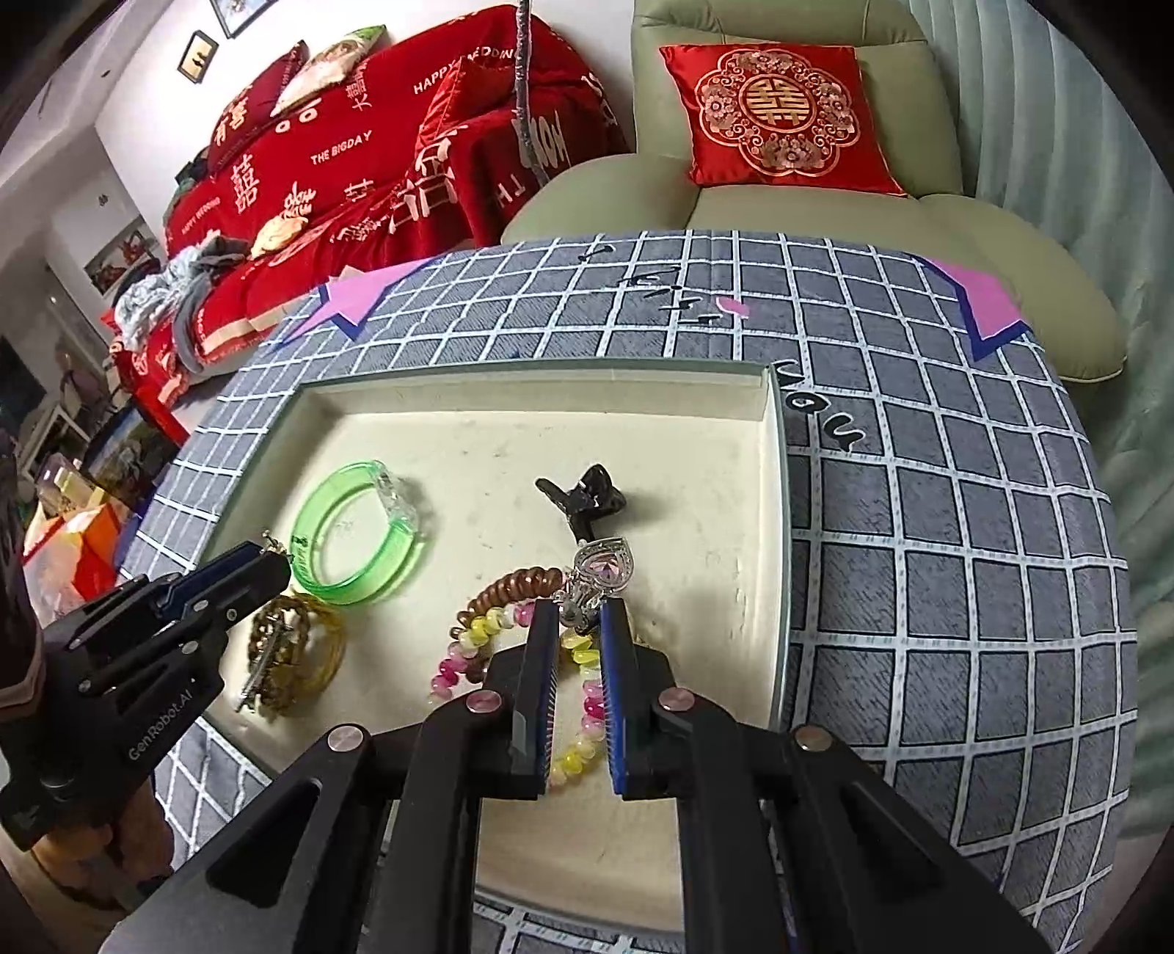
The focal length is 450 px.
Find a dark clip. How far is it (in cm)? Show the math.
Position in the image: (593, 498)
Endpoints: (563, 511), (610, 477)
Span in the image = sqrt((610 - 563)**2 + (511 - 477)**2) = 58 px
Real span ~ 2.3 cm
Depth = focal length * real span / span in the image = 450 * 2.3 / 58 = 17.8 cm
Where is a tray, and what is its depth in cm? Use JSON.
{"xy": [690, 442], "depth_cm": 20.1}
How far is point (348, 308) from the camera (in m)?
0.390
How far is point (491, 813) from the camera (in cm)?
13.3
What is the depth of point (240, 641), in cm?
19.7
